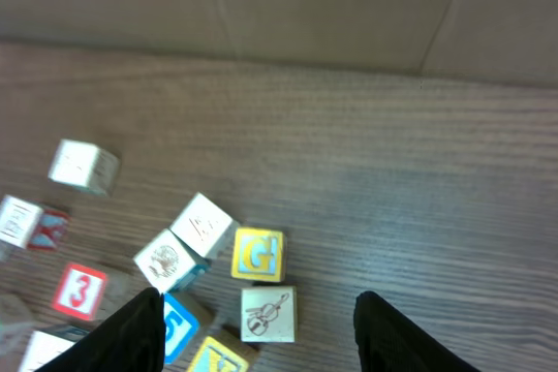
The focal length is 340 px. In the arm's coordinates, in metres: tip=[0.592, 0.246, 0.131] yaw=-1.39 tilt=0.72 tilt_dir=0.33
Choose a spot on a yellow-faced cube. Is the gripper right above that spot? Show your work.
Yellow-faced cube: at (260, 254)
Spot straight below the gripper: (290, 293)
Error right in the image ≈ -0.017 m
Error up in the image ≈ 0.022 m
Image right, in the arm's axes = (cos(yaw), sin(yaw)) = (cos(-1.39), sin(-1.39)) = (0.180, -0.984)
Image up, in the arm's axes = (-sin(yaw), cos(yaw)) = (0.984, 0.180)
Move = error right · image right + error up · image up = -0.017 · (0.180, -0.984) + 0.022 · (0.984, 0.180) = (0.019, 0.021) m
Goal = tip + move = (0.592, 0.246) + (0.019, 0.021) = (0.611, 0.267) m
Distance to move = √(0.019² + 0.021²) = 0.028 m
Lined up (within 0.02 m)? 0.028 ≥ 0.02, so no
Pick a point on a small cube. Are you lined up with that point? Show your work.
Small cube: at (203, 226)
Spot straight below the gripper: (290, 293)
Error right in the image ≈ -0.055 m
Error up in the image ≈ 0.040 m
Image right, in the arm's axes = (cos(yaw), sin(yaw)) = (cos(-1.39), sin(-1.39)) = (0.180, -0.984)
Image up, in the arm's axes = (-sin(yaw), cos(yaw)) = (0.984, 0.180)
Move = error right · image right + error up · image up = -0.055 · (0.180, -0.984) + 0.040 · (0.984, 0.180) = (0.029, 0.061) m
Goal = tip + move = (0.592, 0.246) + (0.029, 0.061) = (0.621, 0.307) m
Distance to move = √(0.029² + 0.061²) = 0.068 m
Lined up (within 0.02 m)? 0.068 ≥ 0.02, so no
